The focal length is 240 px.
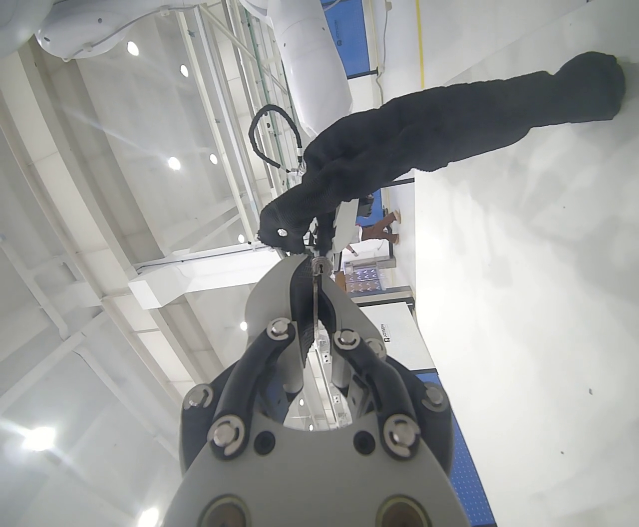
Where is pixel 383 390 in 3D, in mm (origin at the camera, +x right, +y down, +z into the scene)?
(20, 35, 71)

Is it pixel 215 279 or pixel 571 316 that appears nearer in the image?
pixel 571 316

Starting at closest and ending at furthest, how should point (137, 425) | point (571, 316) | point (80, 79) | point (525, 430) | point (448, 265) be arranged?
point (571, 316) → point (525, 430) → point (448, 265) → point (80, 79) → point (137, 425)

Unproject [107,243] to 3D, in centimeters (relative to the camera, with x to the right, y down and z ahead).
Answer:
(-323.5, -48.2, 354.5)

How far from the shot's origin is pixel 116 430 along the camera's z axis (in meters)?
3.50

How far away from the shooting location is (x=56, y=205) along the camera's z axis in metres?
3.30

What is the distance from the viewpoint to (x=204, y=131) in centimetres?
458.7

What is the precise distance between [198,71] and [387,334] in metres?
5.48

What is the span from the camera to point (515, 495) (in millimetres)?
265

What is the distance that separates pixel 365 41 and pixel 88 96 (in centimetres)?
432.4

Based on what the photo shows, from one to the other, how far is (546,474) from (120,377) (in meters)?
5.26

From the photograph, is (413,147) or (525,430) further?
(525,430)

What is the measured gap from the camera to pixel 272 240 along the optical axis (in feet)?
0.55

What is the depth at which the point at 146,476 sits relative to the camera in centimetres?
375.0

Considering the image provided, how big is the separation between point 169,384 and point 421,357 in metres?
4.69

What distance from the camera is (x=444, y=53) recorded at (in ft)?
5.50

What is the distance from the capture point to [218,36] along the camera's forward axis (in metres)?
4.25

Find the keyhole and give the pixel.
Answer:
(318,267)
